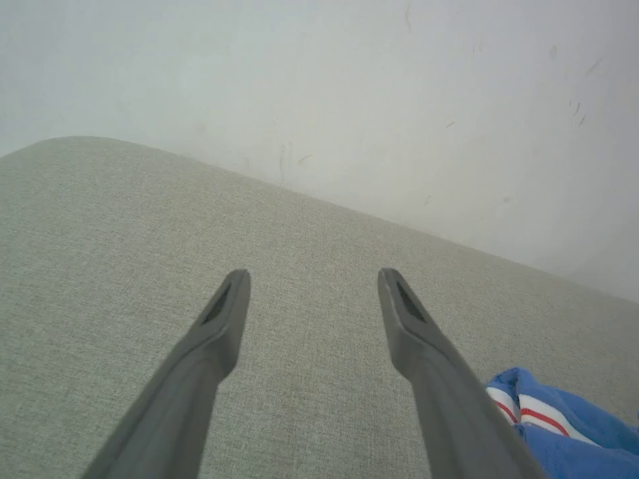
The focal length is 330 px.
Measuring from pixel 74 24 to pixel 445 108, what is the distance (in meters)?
0.582

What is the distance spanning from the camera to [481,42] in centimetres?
43.7

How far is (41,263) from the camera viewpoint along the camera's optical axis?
9.45 inches

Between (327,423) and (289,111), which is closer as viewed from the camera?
(327,423)

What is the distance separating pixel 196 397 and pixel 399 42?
51.2 centimetres

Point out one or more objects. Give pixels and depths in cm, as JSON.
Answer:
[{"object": "garment", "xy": [568, 440], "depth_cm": 19.3}]

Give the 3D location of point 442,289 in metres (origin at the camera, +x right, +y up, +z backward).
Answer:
(0.131, -0.053, -0.340)

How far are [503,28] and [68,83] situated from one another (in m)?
0.680

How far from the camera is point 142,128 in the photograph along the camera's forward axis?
1.909 feet

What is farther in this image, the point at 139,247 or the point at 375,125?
the point at 375,125

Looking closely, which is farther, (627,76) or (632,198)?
(632,198)

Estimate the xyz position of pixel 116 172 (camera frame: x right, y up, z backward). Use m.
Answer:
(-0.227, 0.075, -0.368)

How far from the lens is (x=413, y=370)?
76 mm

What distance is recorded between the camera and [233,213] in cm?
35.1

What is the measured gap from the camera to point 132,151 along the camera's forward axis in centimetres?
43.1

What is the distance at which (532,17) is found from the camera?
41.4 cm

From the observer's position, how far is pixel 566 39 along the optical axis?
42.0cm

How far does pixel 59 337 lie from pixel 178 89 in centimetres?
46.0
